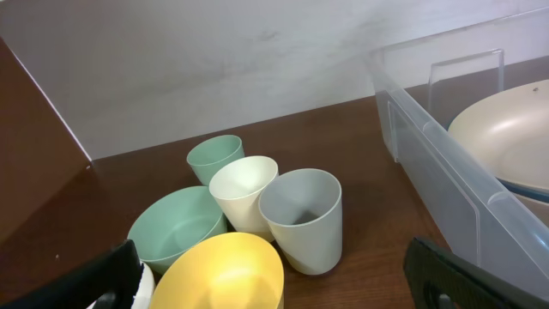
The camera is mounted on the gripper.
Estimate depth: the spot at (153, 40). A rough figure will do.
The spot at (153, 40) sits about 56 centimeters away.
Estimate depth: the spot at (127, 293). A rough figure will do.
The spot at (127, 293) sits about 9 centimeters away.
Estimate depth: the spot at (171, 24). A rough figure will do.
The spot at (171, 24) sits about 54 centimeters away.
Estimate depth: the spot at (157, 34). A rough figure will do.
The spot at (157, 34) sits about 55 centimeters away.
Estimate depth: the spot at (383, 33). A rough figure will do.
The spot at (383, 33) sits about 53 centimeters away.
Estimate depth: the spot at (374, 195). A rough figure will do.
The spot at (374, 195) sits about 34 centimeters away.
